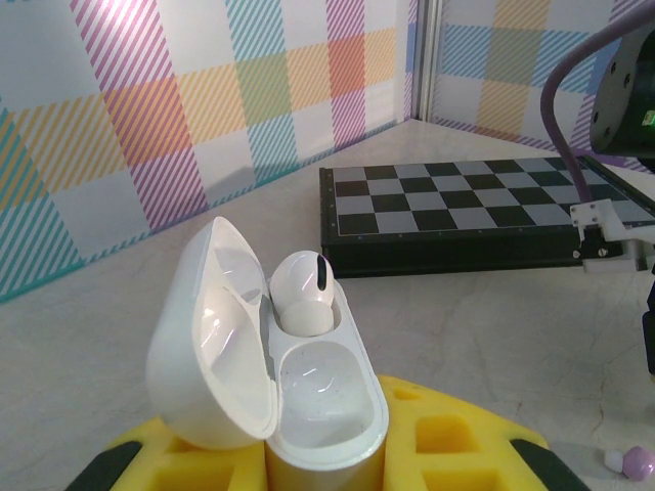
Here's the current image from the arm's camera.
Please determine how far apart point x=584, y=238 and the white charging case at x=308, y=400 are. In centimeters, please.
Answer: It comes to 28.6 centimeters.
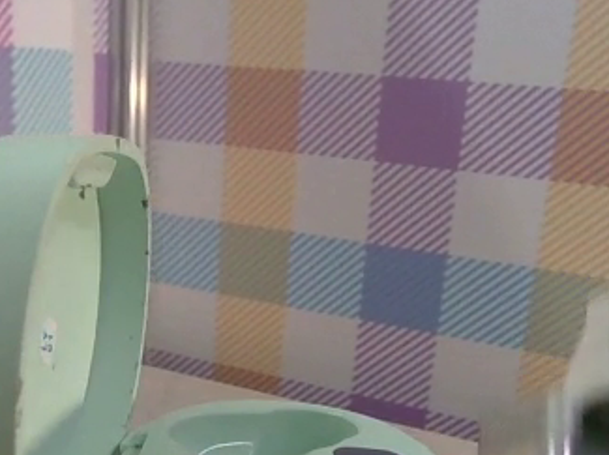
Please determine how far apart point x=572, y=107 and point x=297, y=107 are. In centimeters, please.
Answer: It comes to 27.9 centimeters.
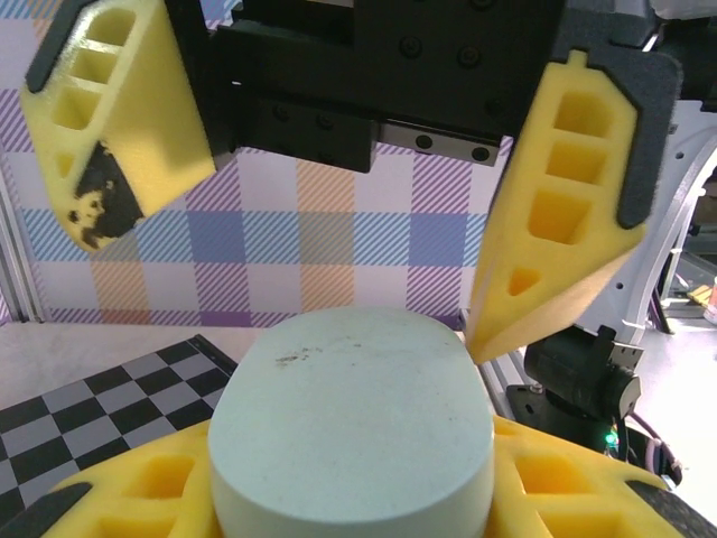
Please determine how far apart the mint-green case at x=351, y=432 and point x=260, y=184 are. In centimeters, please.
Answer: It comes to 64.9 centimeters.
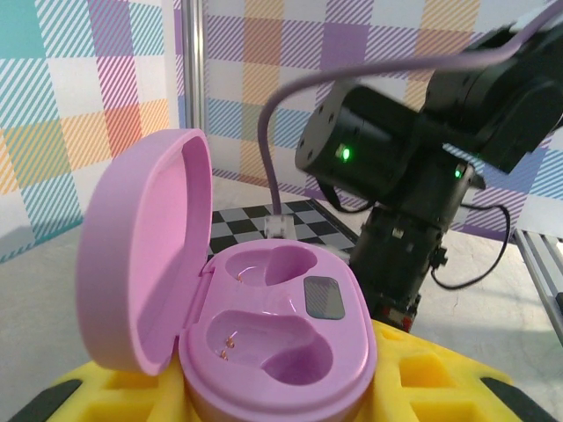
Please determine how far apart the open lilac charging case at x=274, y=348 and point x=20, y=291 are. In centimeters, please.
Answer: It comes to 48.4 centimeters.
